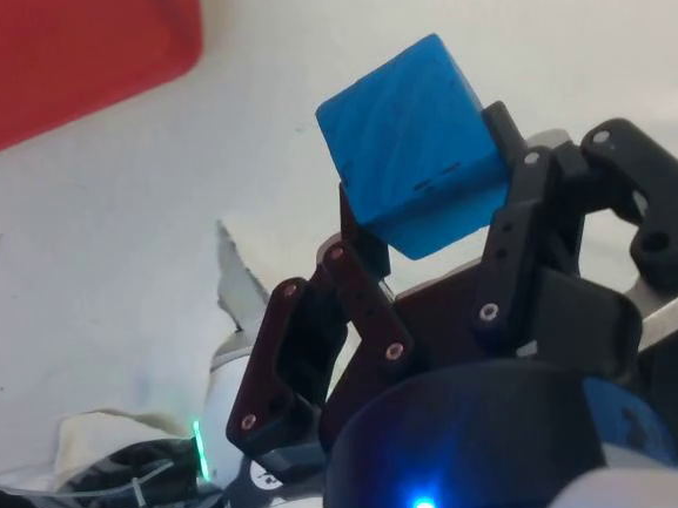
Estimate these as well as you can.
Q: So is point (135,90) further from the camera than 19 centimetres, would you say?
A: Yep
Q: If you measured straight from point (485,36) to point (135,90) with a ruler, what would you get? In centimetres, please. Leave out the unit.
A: 22.3
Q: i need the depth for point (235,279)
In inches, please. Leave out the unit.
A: 24.0
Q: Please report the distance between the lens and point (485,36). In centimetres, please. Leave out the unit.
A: 46.7
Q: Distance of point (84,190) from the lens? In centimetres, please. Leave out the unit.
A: 48.7
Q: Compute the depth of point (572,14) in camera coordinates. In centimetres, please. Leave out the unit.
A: 46.9
